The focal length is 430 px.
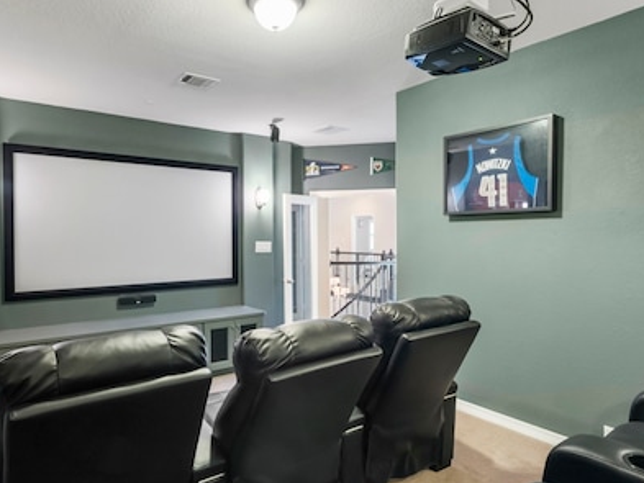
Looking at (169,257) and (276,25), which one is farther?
(169,257)

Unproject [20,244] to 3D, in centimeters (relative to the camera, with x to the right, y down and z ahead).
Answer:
(-287, 3, 374)

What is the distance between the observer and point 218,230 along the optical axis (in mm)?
5135

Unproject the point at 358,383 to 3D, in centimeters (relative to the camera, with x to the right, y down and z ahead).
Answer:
(14, 60, 183)

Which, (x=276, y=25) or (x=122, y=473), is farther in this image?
(x=276, y=25)

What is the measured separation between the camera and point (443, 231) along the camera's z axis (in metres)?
3.81

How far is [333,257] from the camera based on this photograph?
11.6 meters

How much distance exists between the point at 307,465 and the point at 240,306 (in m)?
3.43

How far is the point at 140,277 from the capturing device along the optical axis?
14.8 feet

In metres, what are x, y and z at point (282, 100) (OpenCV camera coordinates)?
(-0.41, -1.36, 4.13)

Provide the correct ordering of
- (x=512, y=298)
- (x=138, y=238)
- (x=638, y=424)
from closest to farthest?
1. (x=638, y=424)
2. (x=512, y=298)
3. (x=138, y=238)

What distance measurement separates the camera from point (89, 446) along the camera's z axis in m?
1.17

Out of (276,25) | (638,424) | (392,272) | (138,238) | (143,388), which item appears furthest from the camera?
(392,272)

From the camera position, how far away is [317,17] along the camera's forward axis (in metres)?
2.59

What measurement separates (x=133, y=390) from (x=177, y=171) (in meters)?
3.94

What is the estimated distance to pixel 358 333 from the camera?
1833mm

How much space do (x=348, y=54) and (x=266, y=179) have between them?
2.63 metres

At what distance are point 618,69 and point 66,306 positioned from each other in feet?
15.9

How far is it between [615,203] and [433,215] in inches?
50.6

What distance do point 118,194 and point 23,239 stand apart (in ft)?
3.31

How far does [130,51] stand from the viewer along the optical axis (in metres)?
2.86

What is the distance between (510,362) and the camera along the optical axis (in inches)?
134

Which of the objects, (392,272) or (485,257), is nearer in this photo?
(485,257)
